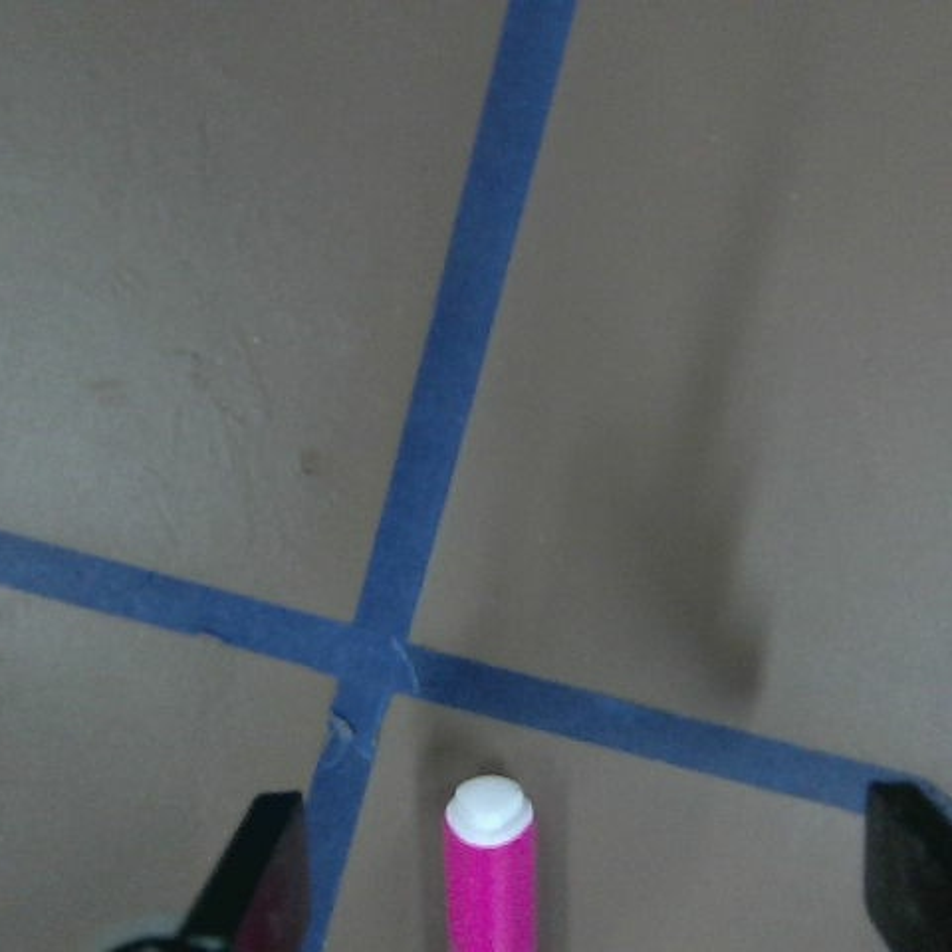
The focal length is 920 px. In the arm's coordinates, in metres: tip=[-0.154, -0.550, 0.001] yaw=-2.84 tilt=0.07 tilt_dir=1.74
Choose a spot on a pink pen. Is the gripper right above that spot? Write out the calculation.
Pink pen: at (492, 841)
Going straight down, the gripper lands at: (576, 783)
Gap right in the image ≈ -0.015 m
Gap up in the image ≈ -0.006 m
Image right, in the arm's axes = (cos(yaw), sin(yaw)) = (cos(-2.84), sin(-2.84)) = (-0.955, -0.297)
Image up, in the arm's axes = (-sin(yaw), cos(yaw)) = (0.297, -0.955)
Move = gap right * image right + gap up * image up = -0.015 * (-0.955, -0.297) + (-0.006) * (0.297, -0.955) = (0.013, 0.010) m
New position = tip + move = (-0.154, -0.550) + (0.013, 0.010) = (-0.141, -0.540) m
Length of the move = sqrt(0.013^2 + 0.010^2) = 0.016 m
Lined up (within 0.02 m)? 0.016 < 0.02, so yes
